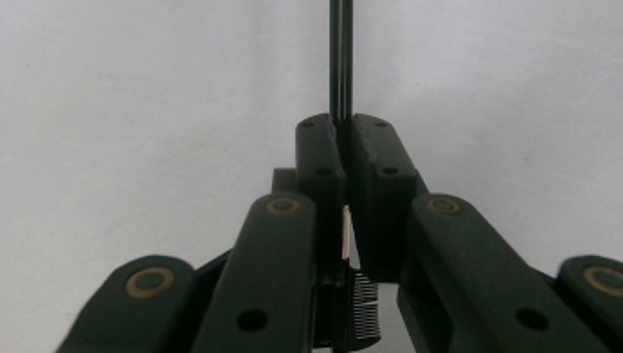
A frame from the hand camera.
The stick near (x=341, y=42) has a depth from the camera of 11 cm.
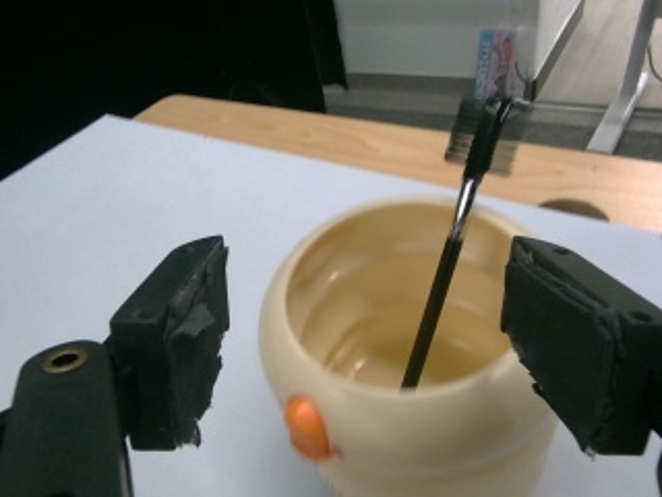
The cup near (x=404, y=433) has a depth from the camera of 12 cm.
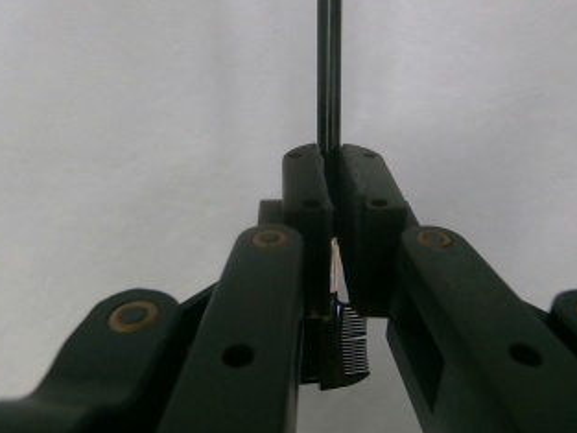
The rod near (x=329, y=70) has a depth from the camera of 10 cm.
